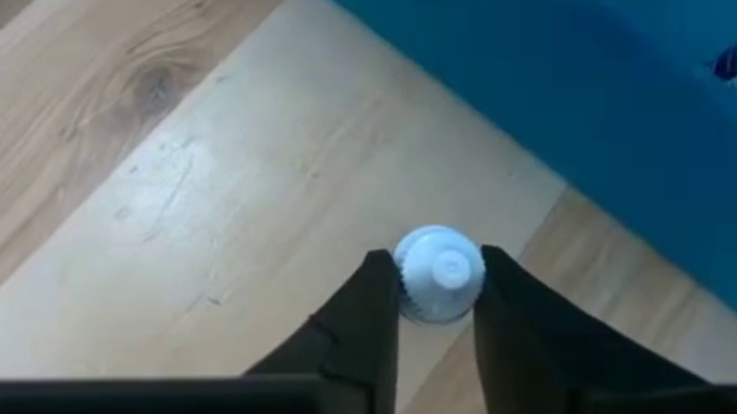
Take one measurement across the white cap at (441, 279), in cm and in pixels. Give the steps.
Real span ≈ 1.7 cm
Edge pixels: (433, 227), (448, 321)
Span in pixels = √((448 − 433)² + (321 − 227)²) = 95 px
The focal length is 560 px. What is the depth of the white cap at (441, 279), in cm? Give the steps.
Distance = focal length × real span / span in pixels = 560 × 1.7 / 95 = 10.0 cm
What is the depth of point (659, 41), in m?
0.08
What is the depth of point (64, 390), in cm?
3.5
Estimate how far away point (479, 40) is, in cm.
11.5
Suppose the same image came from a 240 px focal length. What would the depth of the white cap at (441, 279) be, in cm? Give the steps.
Distance = focal length × real span / span in pixels = 240 × 1.7 / 95 = 4.3 cm
